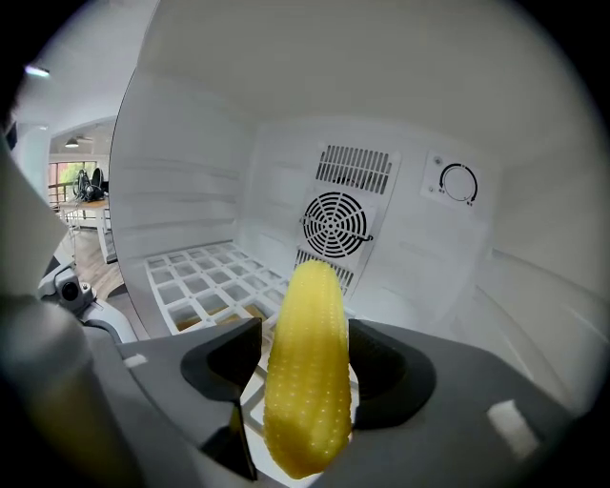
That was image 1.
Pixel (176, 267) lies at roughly 145 mm from the camera.
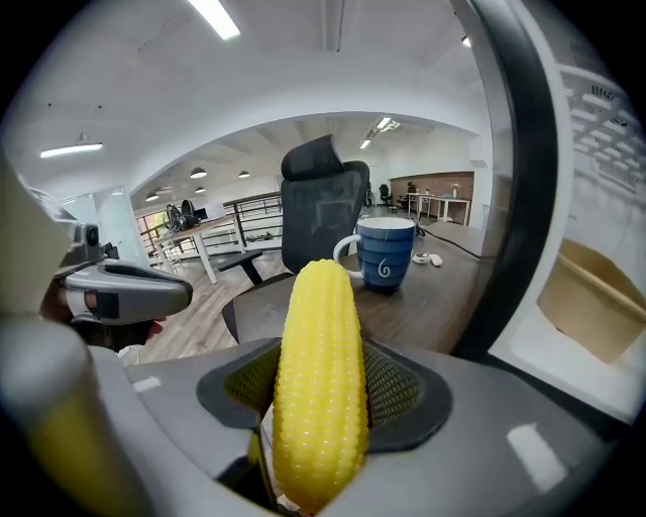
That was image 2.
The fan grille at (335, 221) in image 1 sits 168 mm from the camera.
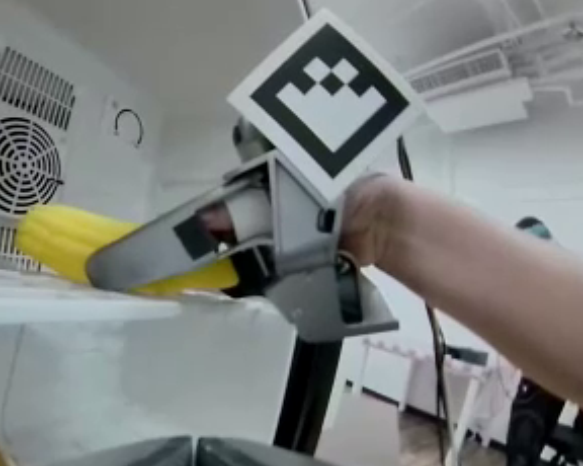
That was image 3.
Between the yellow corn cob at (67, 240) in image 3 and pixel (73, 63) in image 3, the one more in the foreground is the yellow corn cob at (67, 240) in image 3.
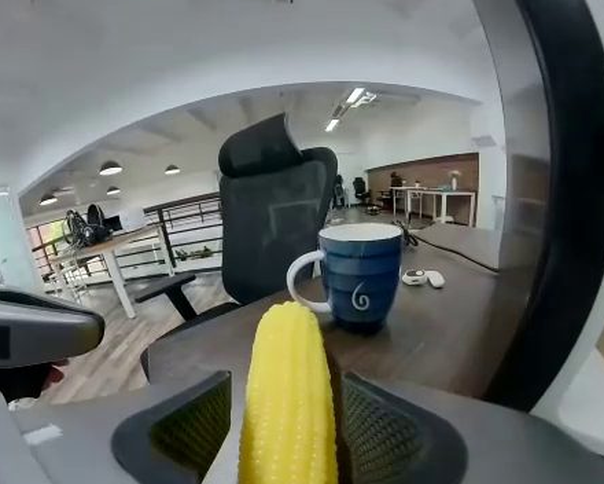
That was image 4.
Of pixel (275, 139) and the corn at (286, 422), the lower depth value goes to the corn at (286, 422).
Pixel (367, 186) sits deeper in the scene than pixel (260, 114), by 1482 mm.
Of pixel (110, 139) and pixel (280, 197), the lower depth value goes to pixel (280, 197).
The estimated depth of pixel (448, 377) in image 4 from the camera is 121 mm.
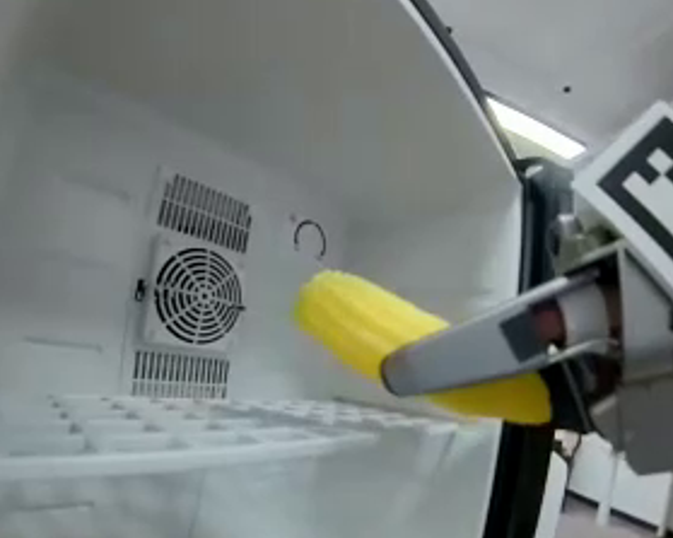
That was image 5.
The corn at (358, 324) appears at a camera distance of 193 mm.
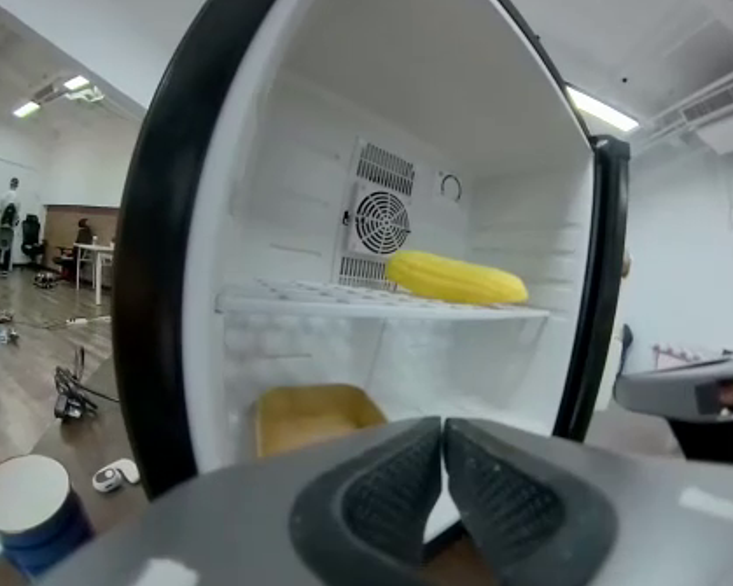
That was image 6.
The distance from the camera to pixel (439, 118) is 288 mm.
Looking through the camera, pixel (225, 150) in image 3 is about 345 mm away.
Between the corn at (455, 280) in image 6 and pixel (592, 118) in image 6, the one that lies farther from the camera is pixel (592, 118) in image 6.
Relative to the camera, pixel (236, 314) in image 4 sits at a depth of 239 mm.
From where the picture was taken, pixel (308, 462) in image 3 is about 77 mm away.
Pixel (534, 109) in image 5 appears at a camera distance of 2468 mm.
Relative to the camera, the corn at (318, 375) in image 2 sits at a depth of 72 mm.
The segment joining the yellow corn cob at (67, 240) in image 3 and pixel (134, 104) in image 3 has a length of 237 mm.
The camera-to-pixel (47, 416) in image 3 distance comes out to 203 mm.
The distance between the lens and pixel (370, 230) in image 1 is 158 mm.
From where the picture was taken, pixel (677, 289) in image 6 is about 1471 mm away.
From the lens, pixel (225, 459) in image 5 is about 125 mm away.
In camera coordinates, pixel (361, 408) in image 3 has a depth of 680 mm.
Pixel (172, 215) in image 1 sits 151 mm from the camera.
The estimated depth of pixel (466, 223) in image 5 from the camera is 358 mm.
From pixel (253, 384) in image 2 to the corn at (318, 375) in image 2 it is 35 mm.
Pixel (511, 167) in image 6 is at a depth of 345 mm.
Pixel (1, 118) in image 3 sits 168 mm from the camera.
